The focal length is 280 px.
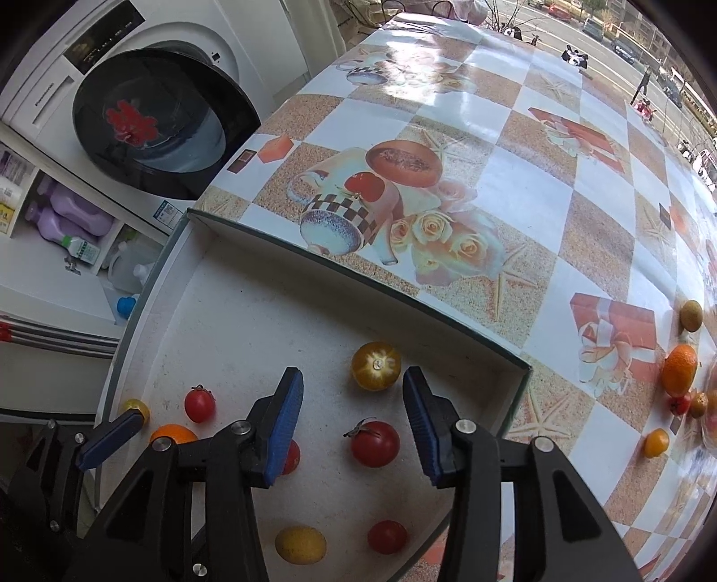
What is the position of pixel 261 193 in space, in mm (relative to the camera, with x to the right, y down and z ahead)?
(-65, -81, 179)

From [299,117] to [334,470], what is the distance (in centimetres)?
26.0

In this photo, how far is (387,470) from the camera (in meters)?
0.122

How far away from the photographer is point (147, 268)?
650 millimetres

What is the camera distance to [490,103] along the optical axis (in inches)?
6.43

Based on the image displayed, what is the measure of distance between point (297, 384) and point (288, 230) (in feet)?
0.326

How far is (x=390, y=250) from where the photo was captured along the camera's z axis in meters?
0.151

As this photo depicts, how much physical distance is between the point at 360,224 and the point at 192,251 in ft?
0.374

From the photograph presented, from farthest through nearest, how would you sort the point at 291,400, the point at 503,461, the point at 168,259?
the point at 168,259, the point at 291,400, the point at 503,461

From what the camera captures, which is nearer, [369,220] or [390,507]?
[390,507]

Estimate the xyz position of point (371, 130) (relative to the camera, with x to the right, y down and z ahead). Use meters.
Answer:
(0.015, -0.130, 0.175)

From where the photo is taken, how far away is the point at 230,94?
0.303 metres

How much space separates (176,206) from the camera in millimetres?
697

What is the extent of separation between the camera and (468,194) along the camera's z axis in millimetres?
149

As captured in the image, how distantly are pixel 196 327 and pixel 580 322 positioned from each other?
0.240 m

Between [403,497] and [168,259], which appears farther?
[168,259]

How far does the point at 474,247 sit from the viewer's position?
14.2cm

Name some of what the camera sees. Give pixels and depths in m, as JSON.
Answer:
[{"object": "striped tomato", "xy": [374, 365], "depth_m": 0.118}, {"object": "red tomato", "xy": [374, 443], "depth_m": 0.108}, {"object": "counter", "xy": [529, 187], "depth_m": 0.142}]
